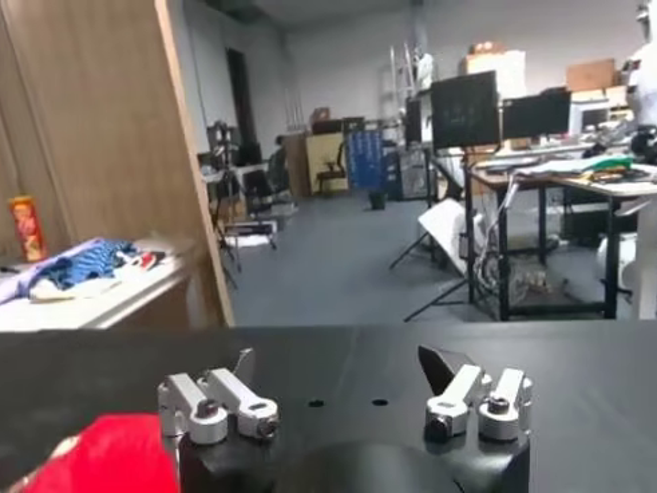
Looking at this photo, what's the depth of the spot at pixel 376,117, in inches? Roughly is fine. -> 285 in
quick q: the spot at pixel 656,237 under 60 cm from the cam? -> No
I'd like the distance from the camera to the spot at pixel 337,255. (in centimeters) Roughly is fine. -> 401 cm
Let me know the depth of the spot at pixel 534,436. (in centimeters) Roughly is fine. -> 37 cm
